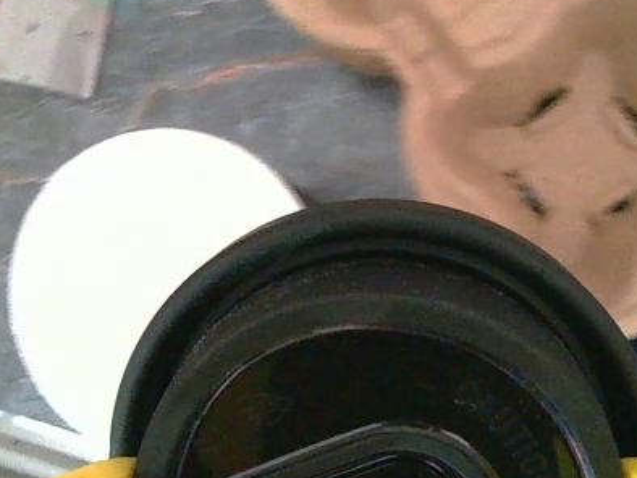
Question: please estimate depth for the black lid located at [375, 438]
[cm]
Answer: 8.4cm.

Question: Depth estimate for the carrier located at [569, 115], please. [cm]
Answer: 21.6cm.

Question: Please report the distance between the lens and the point at [340, 373]. [cm]
Answer: 8.6cm.

Question: What's the z-distance of the point at [333, 89] from the camera (cm)?
Answer: 26.7cm.

Question: Depth order question: does the point at [96, 50] come after the point at [254, 461] going away from the camera?
Answer: Yes.

Question: What's the z-distance of the point at [282, 409] from the camera (cm)?
Answer: 8.8cm.

